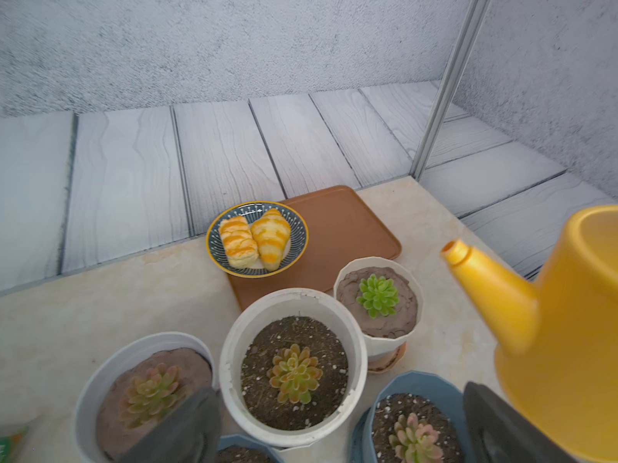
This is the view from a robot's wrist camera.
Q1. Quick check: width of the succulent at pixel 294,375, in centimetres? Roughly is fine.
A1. approximately 6cm

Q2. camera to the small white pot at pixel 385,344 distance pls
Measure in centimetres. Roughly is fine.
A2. approximately 35cm

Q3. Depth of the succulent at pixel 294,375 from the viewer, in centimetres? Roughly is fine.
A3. approximately 30cm

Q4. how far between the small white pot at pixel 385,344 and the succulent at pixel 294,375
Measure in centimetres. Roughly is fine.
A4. approximately 13cm

